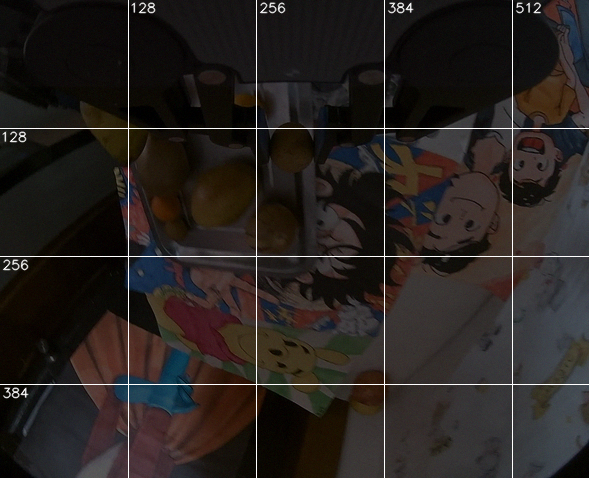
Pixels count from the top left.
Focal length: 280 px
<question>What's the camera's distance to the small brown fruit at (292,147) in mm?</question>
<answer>135 millimetres</answer>
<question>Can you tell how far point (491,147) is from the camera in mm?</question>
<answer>182 millimetres</answer>
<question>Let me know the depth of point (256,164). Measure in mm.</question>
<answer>247 millimetres</answer>
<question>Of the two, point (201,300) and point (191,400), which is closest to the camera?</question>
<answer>point (201,300)</answer>
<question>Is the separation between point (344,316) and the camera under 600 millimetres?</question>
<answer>yes</answer>
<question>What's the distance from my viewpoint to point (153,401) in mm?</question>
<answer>543 millimetres</answer>
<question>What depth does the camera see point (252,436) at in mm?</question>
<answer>528 millimetres</answer>
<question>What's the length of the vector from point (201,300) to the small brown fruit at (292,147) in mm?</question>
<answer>282 millimetres</answer>
